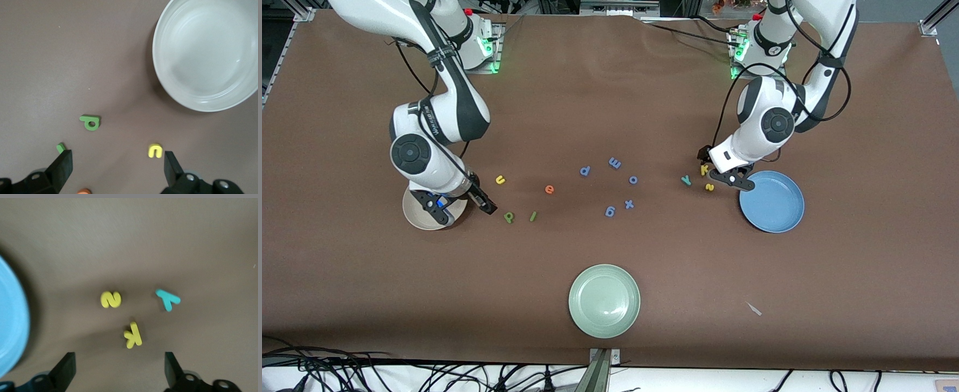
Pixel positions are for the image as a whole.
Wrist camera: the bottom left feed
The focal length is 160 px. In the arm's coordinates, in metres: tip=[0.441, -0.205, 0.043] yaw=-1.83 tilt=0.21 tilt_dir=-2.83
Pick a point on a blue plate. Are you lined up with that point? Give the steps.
Blue plate: pixel (12, 331)
Where the gripper would land: (118, 332)
Offset right in the picture ≈ -0.125 m
Offset up in the picture ≈ 0.019 m
Picture right, in the arm's axes = (cos(yaw), sin(yaw)) = (cos(-1.83), sin(-1.83)) = (-0.256, -0.967)
Picture up, in the arm's axes = (-sin(yaw), cos(yaw)) = (0.967, -0.256)
Move = offset right × picture right + offset up × picture up = -0.125 × (-0.256, -0.967) + 0.019 × (0.967, -0.256) = (0.050, 0.116) m
Target = tip + move = (0.441, -0.205) + (0.050, 0.116) = (0.491, -0.089) m
Distance to move = √(0.050² + 0.116²) = 0.126 m
Lined up (within 0.02 m)? 0.126 ≥ 0.02, so no
